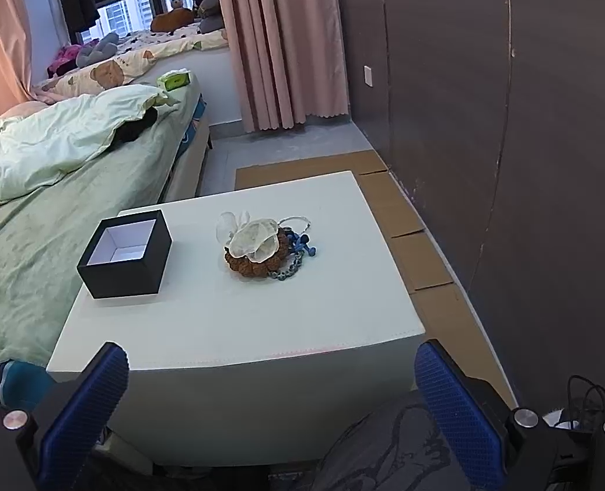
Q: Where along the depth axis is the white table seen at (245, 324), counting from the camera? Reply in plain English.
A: Along the camera's viewing axis, the white table seen at (245, 324) is 0.388m out.
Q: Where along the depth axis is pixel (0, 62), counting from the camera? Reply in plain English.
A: Along the camera's viewing axis, pixel (0, 62) is 1.387m out.
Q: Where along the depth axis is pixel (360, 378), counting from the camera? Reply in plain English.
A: Along the camera's viewing axis, pixel (360, 378) is 0.381m out.
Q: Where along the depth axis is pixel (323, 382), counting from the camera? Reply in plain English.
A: Along the camera's viewing axis, pixel (323, 382) is 0.377m out.
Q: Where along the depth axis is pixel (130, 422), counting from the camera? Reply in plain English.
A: Along the camera's viewing axis, pixel (130, 422) is 0.424m out.
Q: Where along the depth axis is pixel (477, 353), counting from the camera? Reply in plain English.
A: Along the camera's viewing axis, pixel (477, 353) is 0.797m out.
